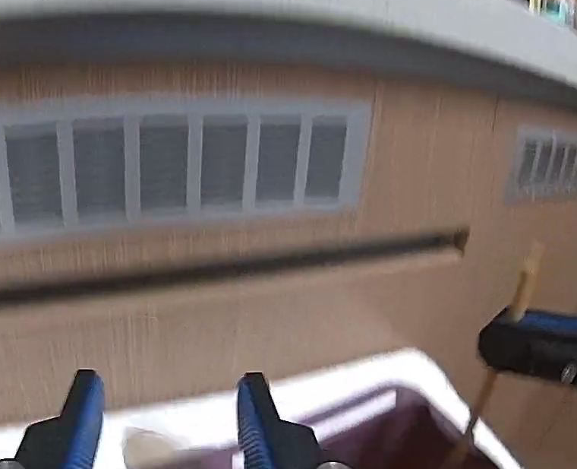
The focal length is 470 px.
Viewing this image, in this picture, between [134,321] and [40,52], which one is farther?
[134,321]

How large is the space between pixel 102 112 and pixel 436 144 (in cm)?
25.4

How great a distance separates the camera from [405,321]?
1.410 ft

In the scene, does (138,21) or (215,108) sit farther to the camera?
(215,108)

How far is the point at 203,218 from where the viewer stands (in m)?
0.285

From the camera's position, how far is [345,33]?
0.282 meters

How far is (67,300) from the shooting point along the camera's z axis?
27.2 centimetres

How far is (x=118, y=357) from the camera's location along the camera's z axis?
0.298 m

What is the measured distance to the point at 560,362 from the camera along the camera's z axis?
0.129 meters

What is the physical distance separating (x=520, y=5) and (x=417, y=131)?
0.484 feet

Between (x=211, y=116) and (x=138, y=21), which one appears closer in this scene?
(x=138, y=21)

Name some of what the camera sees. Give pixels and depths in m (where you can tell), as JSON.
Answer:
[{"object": "purple tray", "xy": [409, 443], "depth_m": 0.228}, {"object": "metal spoon", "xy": [151, 453]}, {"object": "wooden chopstick", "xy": [521, 288]}]

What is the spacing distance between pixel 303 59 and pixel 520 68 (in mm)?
234

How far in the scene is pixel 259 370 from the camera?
14.37 inches

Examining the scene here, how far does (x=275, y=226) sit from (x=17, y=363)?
198 millimetres

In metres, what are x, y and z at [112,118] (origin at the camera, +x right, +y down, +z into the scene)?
(-0.092, -0.064, 0.234)

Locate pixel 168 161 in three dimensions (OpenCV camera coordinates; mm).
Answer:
(-68, -42, 260)

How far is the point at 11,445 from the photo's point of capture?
255 millimetres
